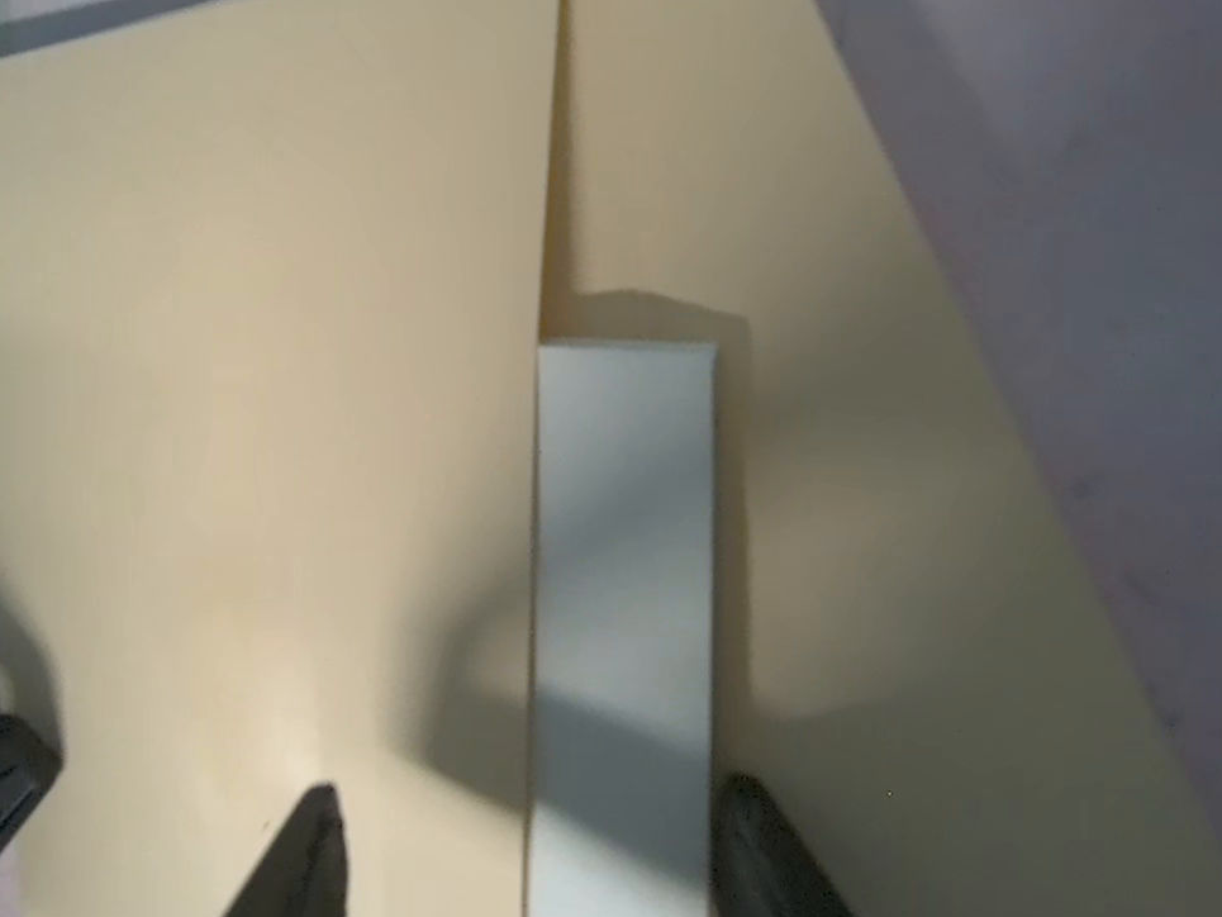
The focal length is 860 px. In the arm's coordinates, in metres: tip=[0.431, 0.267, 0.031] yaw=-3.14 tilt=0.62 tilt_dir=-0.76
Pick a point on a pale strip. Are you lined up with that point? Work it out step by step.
Pale strip: at (626, 597)
Spot straight below the gripper: (526, 806)
Gap right in the image ≈ 0.012 m
Gap up in the image ≈ 0.025 m
Image right, in the arm's axes = (cos(yaw), sin(yaw)) = (cos(-3.14), sin(-3.14)) = (-1.000, -0.002)
Image up, in the arm's axes = (-sin(yaw), cos(yaw)) = (0.002, -1.000)
Move = gap right × image right + gap up × image up = 0.012 × (-1.000, -0.002) + 0.025 × (0.002, -1.000) = (-0.012, -0.025) m
New position = tip + move = (0.431, 0.267) + (-0.012, -0.025) = (0.419, 0.242) m
Distance to move = √((-0.012)² + (-0.025)²) = 0.028 m
Lined up (within 0.02 m)? 0.028 ≥ 0.02, so no
